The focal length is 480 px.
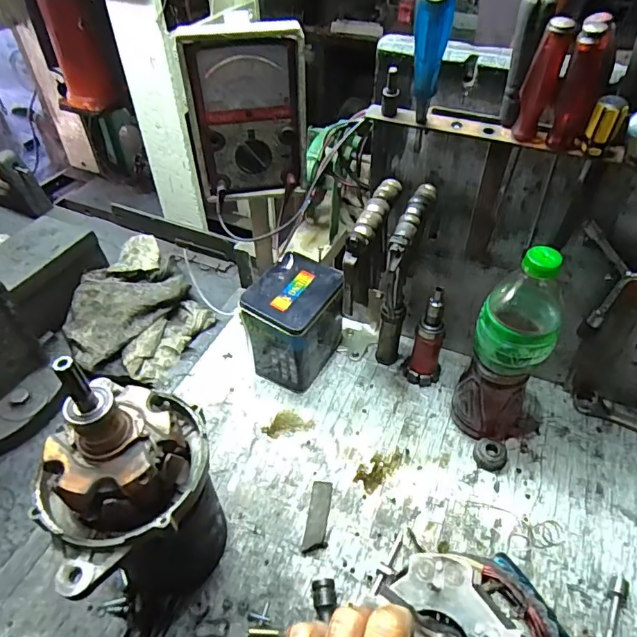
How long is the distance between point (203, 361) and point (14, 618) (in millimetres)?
358

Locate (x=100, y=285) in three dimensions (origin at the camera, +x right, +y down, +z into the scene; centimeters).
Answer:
(-33.3, -5.0, 73.7)

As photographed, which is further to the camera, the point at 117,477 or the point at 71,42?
the point at 71,42

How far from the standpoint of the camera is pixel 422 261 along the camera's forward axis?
24.32 inches

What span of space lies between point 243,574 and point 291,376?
0.241 metres

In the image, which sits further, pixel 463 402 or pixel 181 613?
pixel 463 402

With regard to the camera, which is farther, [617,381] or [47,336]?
[47,336]

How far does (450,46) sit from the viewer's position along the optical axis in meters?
0.443

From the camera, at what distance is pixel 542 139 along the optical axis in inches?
16.78

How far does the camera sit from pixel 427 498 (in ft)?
1.835

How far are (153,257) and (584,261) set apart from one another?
2.102 feet

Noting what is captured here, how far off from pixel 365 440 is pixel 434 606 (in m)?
0.312

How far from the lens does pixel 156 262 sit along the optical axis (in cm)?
81.3

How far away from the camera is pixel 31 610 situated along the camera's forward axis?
48.7 centimetres

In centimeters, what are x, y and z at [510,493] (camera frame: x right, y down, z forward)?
(22.4, 20.4, 56.2)

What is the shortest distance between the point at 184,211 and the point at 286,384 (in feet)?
1.729

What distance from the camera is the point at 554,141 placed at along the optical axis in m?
0.420

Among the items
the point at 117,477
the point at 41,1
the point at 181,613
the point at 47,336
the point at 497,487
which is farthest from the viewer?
the point at 41,1

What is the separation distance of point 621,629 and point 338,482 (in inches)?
12.17

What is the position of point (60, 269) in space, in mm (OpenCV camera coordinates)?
(-376, -71, 704)

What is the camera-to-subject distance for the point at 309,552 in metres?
0.524

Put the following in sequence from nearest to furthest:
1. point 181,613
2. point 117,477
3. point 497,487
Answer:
point 117,477
point 181,613
point 497,487

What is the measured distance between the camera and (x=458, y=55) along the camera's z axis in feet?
1.450
